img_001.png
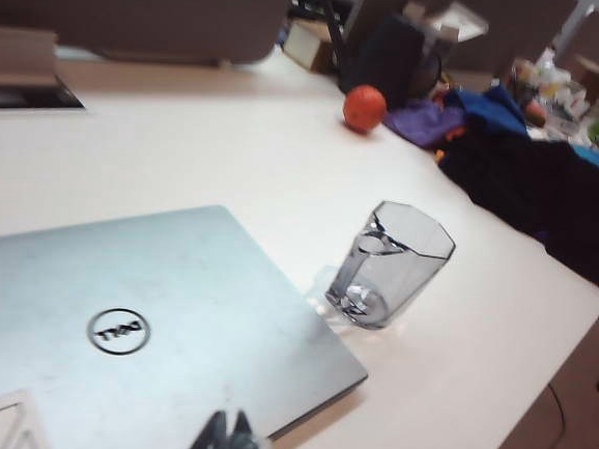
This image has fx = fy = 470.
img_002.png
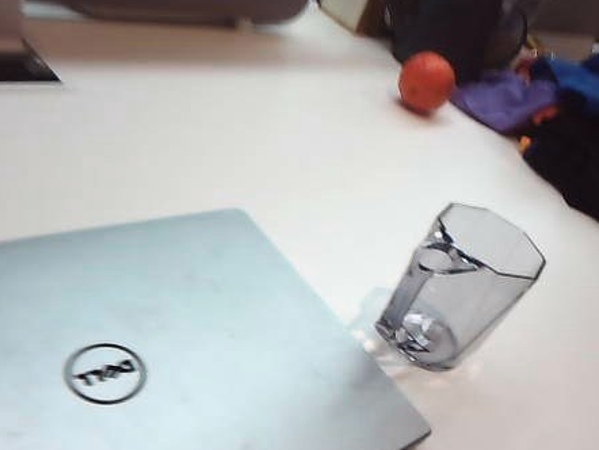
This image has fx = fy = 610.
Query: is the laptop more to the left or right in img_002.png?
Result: Left.
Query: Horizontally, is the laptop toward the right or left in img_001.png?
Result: Left.
